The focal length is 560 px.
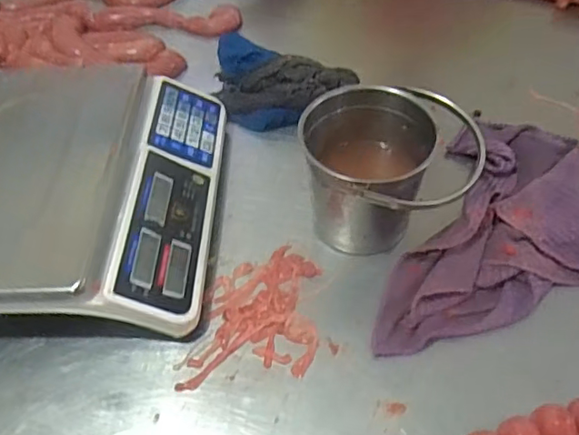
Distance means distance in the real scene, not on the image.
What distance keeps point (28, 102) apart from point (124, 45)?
0.216 m

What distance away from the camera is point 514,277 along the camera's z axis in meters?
0.562

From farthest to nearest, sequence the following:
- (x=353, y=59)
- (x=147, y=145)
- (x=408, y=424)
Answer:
(x=353, y=59) > (x=147, y=145) > (x=408, y=424)

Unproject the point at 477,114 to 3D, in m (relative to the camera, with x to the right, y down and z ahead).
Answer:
(0.246, -0.135, 0.730)

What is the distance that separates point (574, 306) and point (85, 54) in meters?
0.719

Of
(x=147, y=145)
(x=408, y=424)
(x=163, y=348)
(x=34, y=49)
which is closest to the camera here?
(x=408, y=424)

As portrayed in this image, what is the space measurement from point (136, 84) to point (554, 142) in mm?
503

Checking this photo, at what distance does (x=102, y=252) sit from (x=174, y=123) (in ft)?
0.668

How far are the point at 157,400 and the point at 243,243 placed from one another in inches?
7.61

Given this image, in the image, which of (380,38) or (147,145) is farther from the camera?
(380,38)

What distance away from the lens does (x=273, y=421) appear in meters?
0.502

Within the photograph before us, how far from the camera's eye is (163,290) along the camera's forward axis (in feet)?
1.733

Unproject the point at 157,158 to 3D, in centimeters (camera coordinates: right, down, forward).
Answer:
(-14.4, -6.4, 61.2)

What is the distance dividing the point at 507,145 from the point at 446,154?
0.233 ft

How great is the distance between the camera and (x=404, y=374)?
20.52 inches

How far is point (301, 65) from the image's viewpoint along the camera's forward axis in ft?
2.403

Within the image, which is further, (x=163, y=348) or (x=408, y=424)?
(x=163, y=348)

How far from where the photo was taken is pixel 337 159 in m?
0.615

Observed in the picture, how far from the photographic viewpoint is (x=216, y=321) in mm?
565

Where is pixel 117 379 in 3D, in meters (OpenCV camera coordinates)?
(-0.163, 0.154, 0.532)

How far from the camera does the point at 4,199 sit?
0.553m

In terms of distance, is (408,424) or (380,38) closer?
(408,424)

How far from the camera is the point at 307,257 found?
61.0cm
